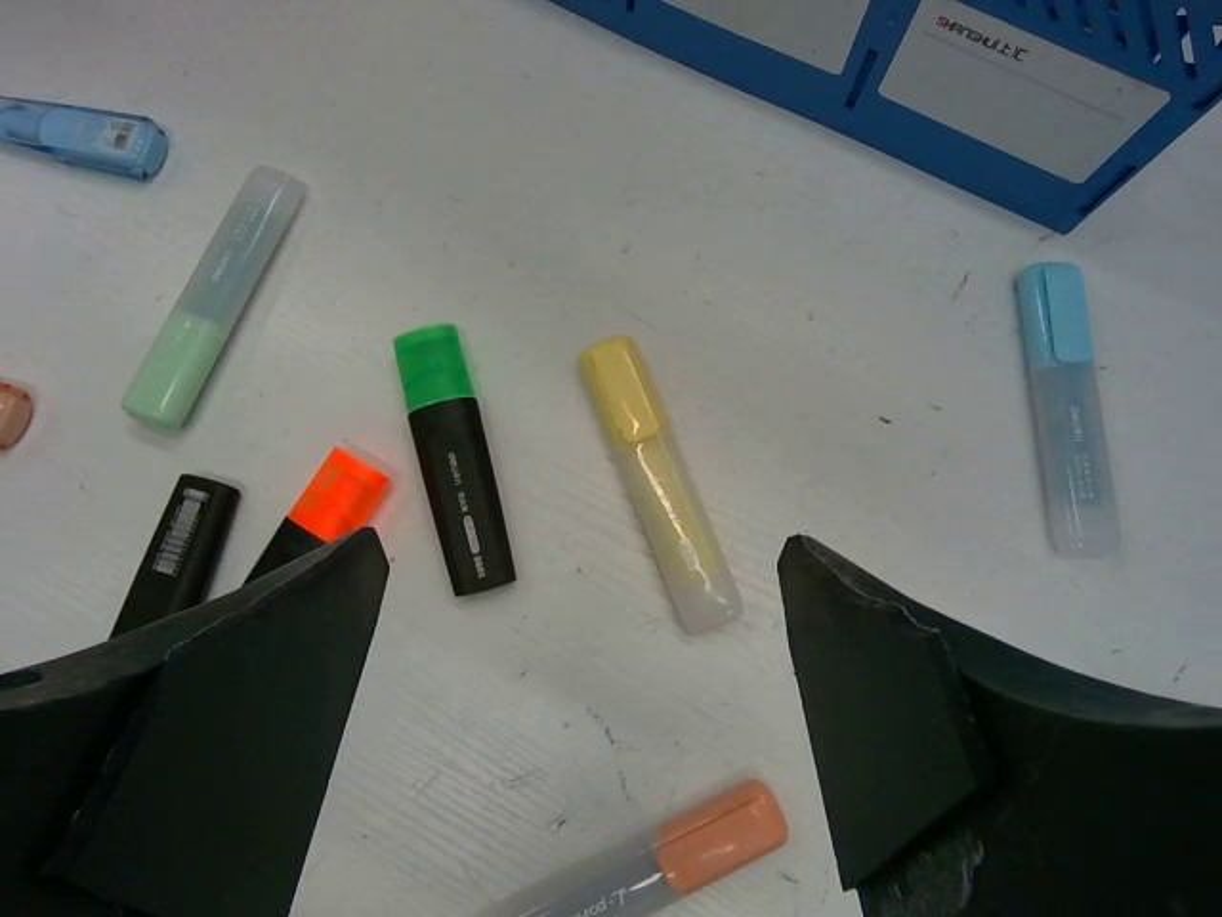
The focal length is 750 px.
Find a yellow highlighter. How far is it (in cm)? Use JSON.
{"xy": [659, 486], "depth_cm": 27.9}
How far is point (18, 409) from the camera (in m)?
0.295
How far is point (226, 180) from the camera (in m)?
0.325
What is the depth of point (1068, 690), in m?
0.075
